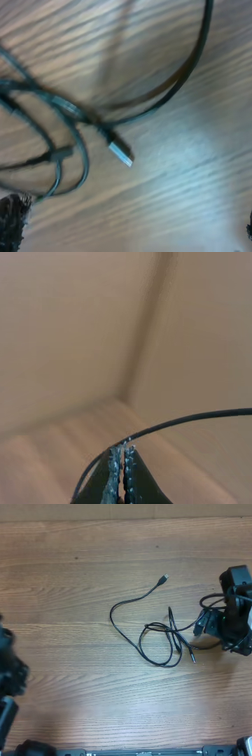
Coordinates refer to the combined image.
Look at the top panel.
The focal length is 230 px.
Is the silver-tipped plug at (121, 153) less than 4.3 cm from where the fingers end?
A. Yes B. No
B.

